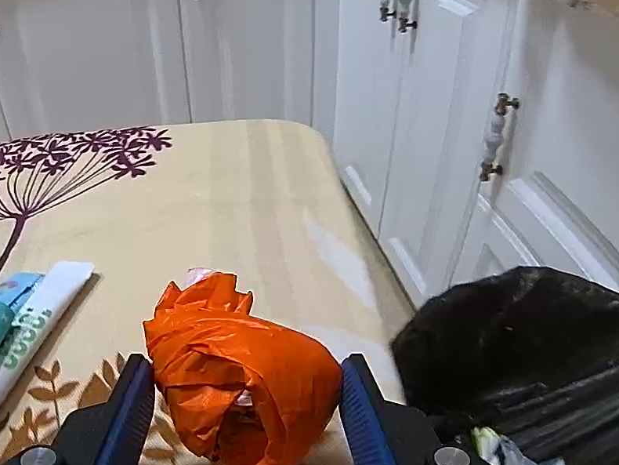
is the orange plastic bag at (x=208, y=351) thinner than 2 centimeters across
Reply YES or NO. NO.
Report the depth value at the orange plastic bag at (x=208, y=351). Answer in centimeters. Looks like 10.4 centimeters.
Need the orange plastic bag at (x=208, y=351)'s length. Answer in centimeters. Estimated 5.0 centimeters.
